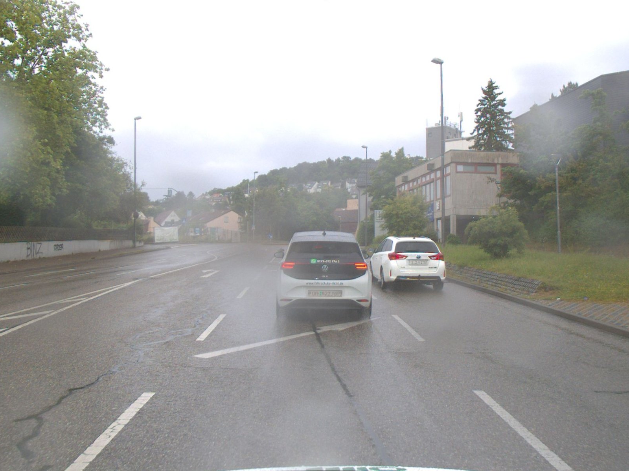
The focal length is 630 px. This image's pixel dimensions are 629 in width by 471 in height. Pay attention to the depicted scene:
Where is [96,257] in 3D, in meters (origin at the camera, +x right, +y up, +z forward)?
(-12.29, -1.20, 35.94)

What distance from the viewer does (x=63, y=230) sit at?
37566mm

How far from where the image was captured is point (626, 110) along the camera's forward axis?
33381 millimetres

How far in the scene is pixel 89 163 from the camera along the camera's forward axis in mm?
39651

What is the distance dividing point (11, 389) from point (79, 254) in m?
35.8

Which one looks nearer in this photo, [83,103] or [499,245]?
[499,245]

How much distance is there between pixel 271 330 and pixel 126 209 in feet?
143

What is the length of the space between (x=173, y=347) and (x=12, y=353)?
1.98 metres

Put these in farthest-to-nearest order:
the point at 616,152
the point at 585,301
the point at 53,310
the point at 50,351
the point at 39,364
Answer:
the point at 616,152 → the point at 585,301 → the point at 53,310 → the point at 50,351 → the point at 39,364

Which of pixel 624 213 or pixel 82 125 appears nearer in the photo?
pixel 624 213

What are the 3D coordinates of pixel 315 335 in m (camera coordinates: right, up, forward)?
(0.01, -1.59, 10.62)

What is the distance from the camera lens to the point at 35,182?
3230cm

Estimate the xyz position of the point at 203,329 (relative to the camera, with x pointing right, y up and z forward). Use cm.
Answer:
(-178, -144, 1019)

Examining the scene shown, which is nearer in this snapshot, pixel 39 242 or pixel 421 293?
pixel 421 293

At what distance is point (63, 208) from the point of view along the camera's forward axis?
127 ft

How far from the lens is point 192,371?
707 cm

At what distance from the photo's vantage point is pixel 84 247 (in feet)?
135

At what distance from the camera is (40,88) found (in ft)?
97.9

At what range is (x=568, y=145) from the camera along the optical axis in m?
36.1

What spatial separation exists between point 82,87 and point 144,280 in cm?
2380

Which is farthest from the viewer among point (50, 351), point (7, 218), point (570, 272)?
point (7, 218)

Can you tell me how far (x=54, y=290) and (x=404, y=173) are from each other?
48683 mm

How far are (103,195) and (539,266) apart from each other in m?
32.1
